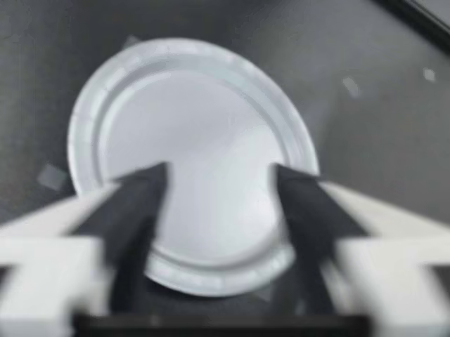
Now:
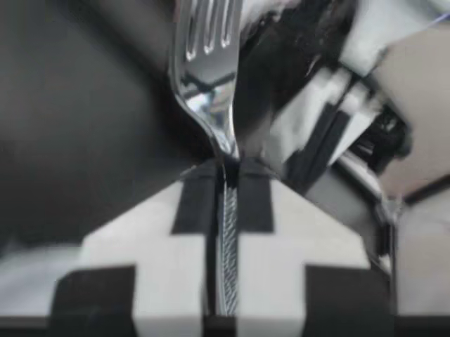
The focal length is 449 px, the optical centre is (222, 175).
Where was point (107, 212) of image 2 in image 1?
[214, 17]
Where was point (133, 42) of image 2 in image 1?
out of view
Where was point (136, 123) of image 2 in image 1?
out of view
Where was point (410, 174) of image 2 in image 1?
out of view
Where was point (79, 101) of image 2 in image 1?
out of view
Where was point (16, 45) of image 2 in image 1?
out of view
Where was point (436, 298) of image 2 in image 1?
out of view
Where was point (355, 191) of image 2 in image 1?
out of view
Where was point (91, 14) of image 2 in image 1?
out of view
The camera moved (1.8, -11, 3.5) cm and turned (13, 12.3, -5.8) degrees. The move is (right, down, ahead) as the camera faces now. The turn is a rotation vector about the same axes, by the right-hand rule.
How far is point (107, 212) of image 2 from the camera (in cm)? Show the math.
In image 1: (214, 17)
Lens distortion: small
With the camera's turn undone = (214, 17) rotated by (-13, -12.3, 5.8) degrees = (129, 118)
Shift in y = 118 - 212 = -94 px
Pixels from centre = 118 - 175 = -57 px
Depth = (focal length * move down - pixels from centre * move ahead) / shift = (449 * (-11) - (-57) * 3.5) / (-94) = (-4939 - (-199.5)) / (-94) = -4739.5 / (-94) = 50.4 cm
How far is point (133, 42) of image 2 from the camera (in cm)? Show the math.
In image 1: out of view, so can't triangulate
Estimated depth: about 61.7 cm
